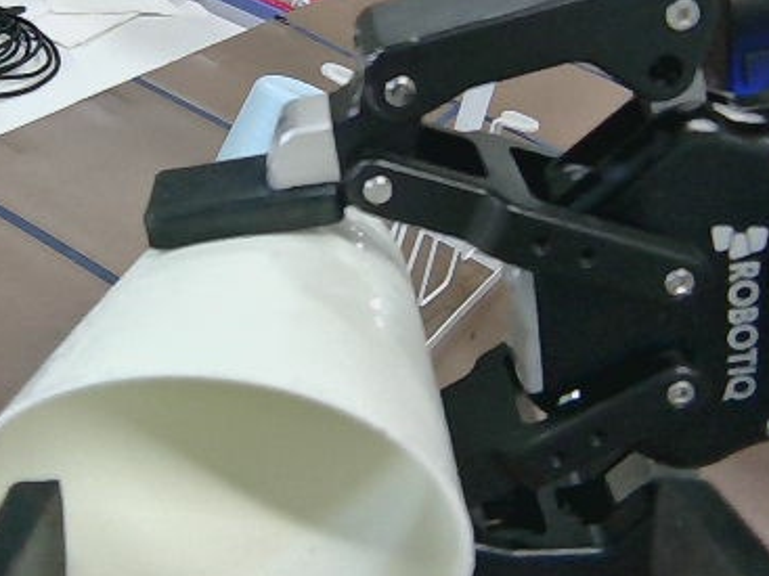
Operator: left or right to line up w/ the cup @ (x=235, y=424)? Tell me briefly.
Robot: With the gripper as reference, the cup @ (x=235, y=424) sits to the left.
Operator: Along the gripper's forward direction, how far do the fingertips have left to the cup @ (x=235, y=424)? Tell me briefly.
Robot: Only counting the approach direction, the cup @ (x=235, y=424) is forward of the fingertip plane by 3.6cm.
